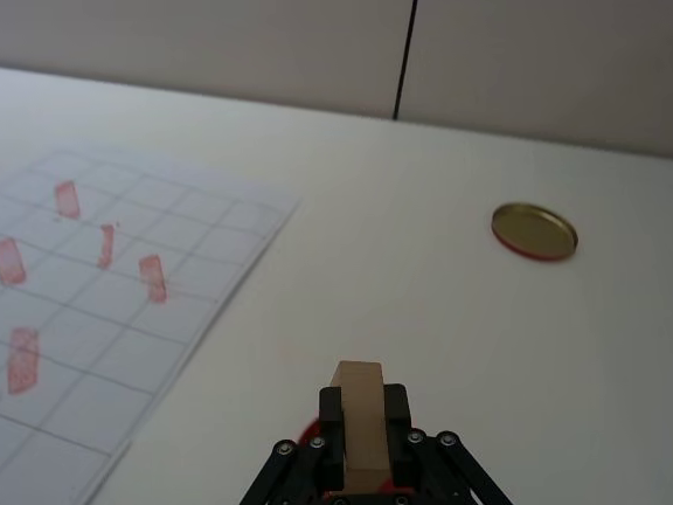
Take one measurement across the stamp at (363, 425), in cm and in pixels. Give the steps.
Physical size ≈ 1.4 cm
Opposite edges: (345, 427), (386, 424)
Size in pixels = √((386 - 345)² + (427 - 424)²) = 41 px
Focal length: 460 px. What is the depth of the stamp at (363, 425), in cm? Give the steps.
Depth = focal length · physical size / size in pixels = 460 · 1.4 / 41 = 15.7 cm
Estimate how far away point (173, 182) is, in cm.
35.1
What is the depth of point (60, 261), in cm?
28.2
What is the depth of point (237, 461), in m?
0.210
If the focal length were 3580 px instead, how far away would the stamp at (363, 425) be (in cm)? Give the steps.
Depth = focal length · physical size / size in pixels = 3580 · 1.4 / 41 = 122.2 cm
